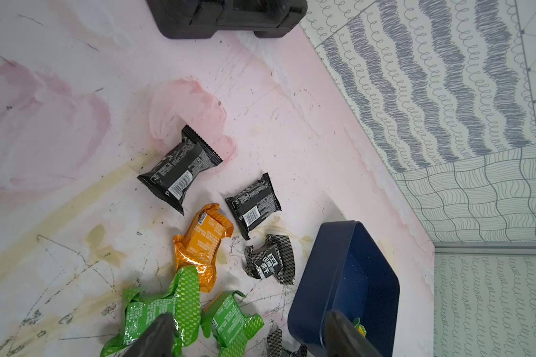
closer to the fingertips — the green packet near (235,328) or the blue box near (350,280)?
green packet
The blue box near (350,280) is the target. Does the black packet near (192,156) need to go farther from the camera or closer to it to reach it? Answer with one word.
farther
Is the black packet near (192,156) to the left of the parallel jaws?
Yes.
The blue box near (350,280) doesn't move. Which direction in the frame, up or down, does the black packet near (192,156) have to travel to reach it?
down
